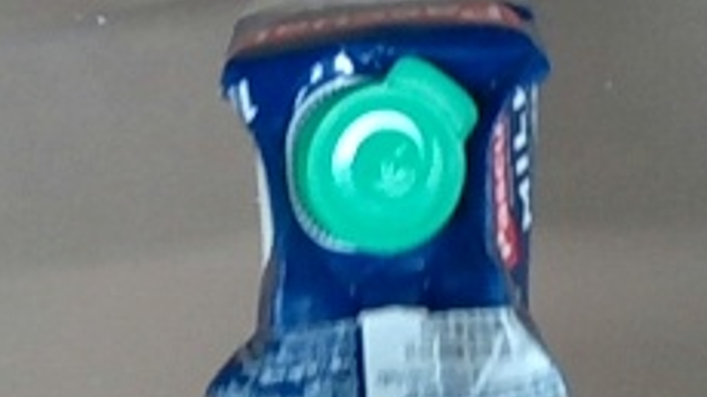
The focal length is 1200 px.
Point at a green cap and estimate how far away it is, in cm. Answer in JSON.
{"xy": [376, 149], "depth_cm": 21.3}
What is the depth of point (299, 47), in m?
0.22
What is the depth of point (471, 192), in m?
0.22
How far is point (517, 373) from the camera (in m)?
0.22
